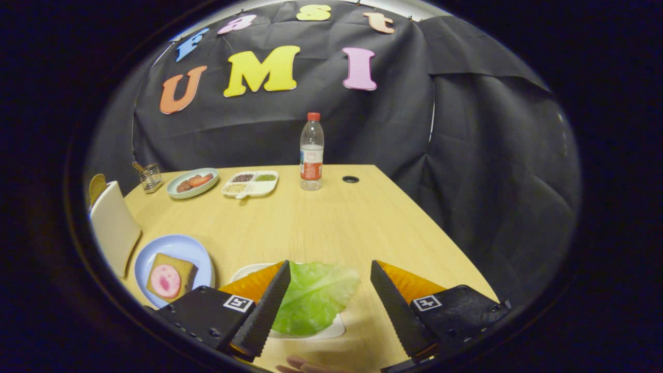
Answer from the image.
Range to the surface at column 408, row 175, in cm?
89.3

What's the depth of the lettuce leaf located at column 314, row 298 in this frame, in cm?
16.2

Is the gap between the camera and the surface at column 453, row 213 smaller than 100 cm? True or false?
true

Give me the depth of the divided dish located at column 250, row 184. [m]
0.450

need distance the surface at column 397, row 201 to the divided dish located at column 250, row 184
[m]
0.420

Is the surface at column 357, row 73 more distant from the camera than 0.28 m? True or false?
true

